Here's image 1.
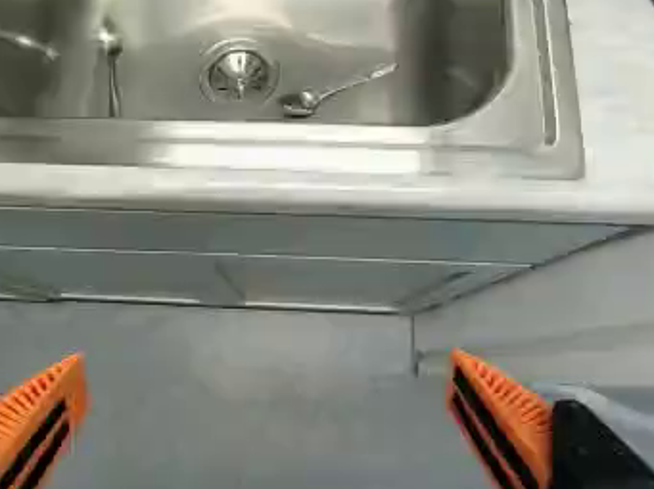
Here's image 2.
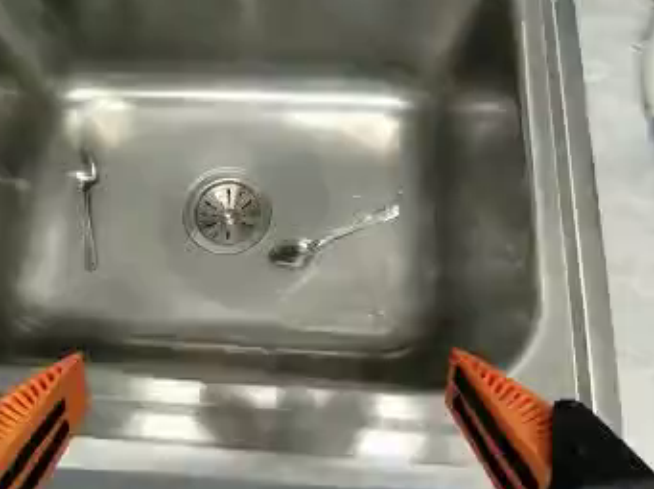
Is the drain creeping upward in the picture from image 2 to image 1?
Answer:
yes
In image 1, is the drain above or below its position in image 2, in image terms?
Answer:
above
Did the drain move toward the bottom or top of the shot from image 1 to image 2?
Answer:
bottom
